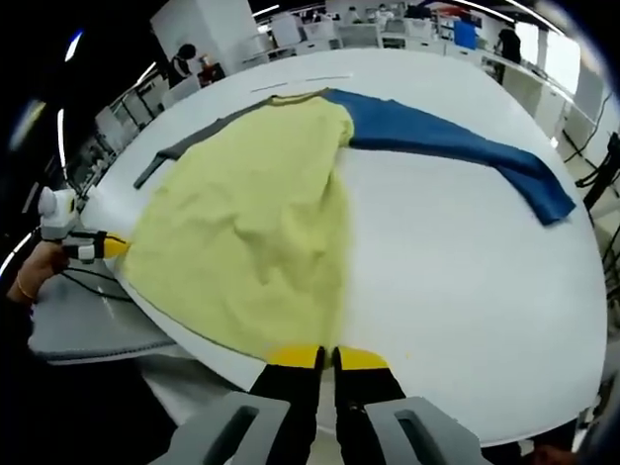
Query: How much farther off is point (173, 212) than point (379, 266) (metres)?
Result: 0.113 m.
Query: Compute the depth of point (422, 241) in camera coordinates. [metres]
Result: 0.144 m.
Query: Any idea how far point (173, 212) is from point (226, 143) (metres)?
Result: 0.144 m.
